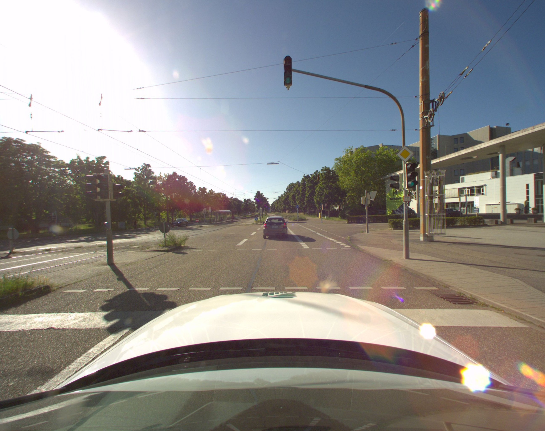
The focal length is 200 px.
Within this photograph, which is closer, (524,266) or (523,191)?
(524,266)

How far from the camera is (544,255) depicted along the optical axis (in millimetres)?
6338

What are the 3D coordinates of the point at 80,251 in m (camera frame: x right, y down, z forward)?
(-10.41, 1.95, 10.85)

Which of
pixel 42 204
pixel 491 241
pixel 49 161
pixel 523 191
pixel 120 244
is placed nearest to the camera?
pixel 491 241

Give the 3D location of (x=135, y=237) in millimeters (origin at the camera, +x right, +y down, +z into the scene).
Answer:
(-13277, 2160, 19261)

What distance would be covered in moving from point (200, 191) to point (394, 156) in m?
80.3

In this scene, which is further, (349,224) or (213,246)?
(349,224)

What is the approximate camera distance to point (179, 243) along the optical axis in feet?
35.7

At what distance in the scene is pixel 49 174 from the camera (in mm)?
27357

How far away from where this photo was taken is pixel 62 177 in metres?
29.8

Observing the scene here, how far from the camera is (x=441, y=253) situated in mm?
7265

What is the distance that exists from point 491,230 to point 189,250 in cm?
2127

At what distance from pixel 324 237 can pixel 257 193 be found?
31.6 metres

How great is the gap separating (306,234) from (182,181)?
52.0 m

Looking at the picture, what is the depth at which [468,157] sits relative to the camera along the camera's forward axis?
2560 centimetres

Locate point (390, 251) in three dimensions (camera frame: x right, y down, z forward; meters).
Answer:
(4.66, 1.48, 8.33)

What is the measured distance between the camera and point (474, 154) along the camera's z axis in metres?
23.8

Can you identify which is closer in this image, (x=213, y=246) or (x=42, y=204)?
(x=213, y=246)

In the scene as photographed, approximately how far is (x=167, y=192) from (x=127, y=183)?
42.7 ft

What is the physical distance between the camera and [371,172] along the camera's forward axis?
136 ft

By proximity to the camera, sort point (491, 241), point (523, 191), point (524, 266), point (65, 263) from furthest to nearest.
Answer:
1. point (523, 191)
2. point (491, 241)
3. point (65, 263)
4. point (524, 266)

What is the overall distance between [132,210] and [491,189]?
84.0m

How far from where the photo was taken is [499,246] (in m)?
8.05
